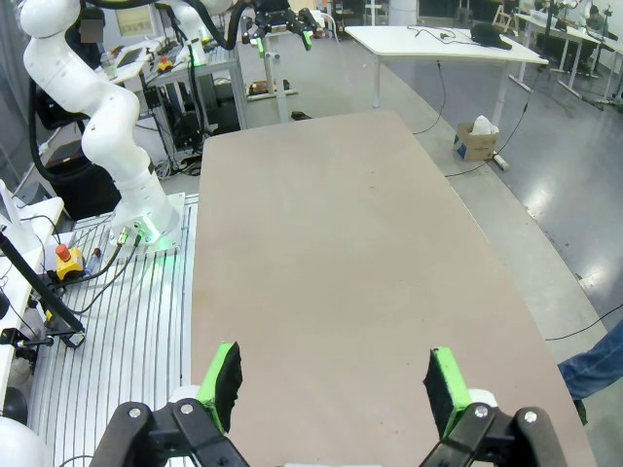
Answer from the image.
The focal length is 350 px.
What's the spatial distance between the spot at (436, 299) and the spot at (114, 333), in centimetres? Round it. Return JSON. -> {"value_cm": 73}
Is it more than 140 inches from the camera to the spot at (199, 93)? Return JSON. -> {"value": false}
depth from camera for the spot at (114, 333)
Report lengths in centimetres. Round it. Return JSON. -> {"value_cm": 74}
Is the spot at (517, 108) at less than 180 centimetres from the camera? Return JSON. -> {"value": false}
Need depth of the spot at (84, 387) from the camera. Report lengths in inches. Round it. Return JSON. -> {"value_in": 25}
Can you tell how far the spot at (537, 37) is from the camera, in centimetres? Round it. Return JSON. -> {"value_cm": 303}
